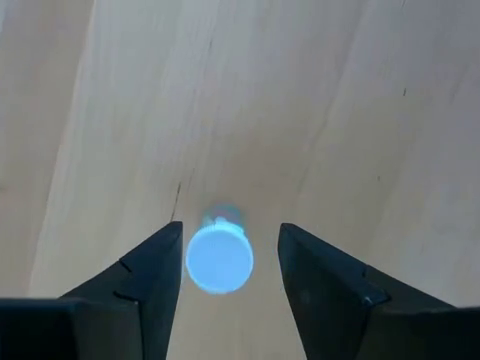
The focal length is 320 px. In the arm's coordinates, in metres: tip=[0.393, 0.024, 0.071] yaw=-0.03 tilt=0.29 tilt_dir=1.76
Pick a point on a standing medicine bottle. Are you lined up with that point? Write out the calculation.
Standing medicine bottle: at (220, 257)
Where the gripper would land: (232, 232)
Error right in the picture ≈ -0.005 m
Error up in the picture ≈ -0.009 m
Picture right, in the arm's axes = (cos(yaw), sin(yaw)) = (cos(-0.03), sin(-0.03)) = (1.000, -0.030)
Picture up, in the arm's axes = (-sin(yaw), cos(yaw)) = (0.030, 1.000)
Move = error right × picture right + error up × picture up = -0.005 × (1.000, -0.030) + (-0.009) × (0.030, 1.000) = (-0.005, -0.009) m
Goal = tip + move = (0.393, 0.024) + (-0.005, -0.009) = (0.388, 0.015) m
Length of the move = √((-0.005)² + (-0.009)²) = 0.010 m
Lined up (within 0.02 m)? 0.010 < 0.02, so yes
